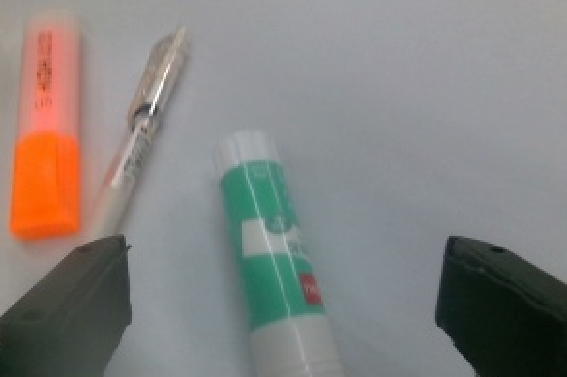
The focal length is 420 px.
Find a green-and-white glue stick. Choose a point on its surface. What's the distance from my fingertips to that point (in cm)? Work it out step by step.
Where the fingertips would meet: pixel (278, 256), depth ≈ 11.2 cm
Green-and-white glue stick: pixel (279, 271), depth ≈ 13.0 cm
Forward = object depth − fingertip depth = 13.0 − 11.2 = 1.8 cm
Right of the fingertips ≈ 0.2 cm
Down from the fingertips ≈ 0.6 cm
Distance = √(forward² + right² + down²) = √(1.8² + 0.2² + 0.6²) = 1.9 cm
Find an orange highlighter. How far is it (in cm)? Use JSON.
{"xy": [45, 145], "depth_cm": 16.4}
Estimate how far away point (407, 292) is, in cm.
15.2
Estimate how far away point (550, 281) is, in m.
0.073
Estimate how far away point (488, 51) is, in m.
0.201
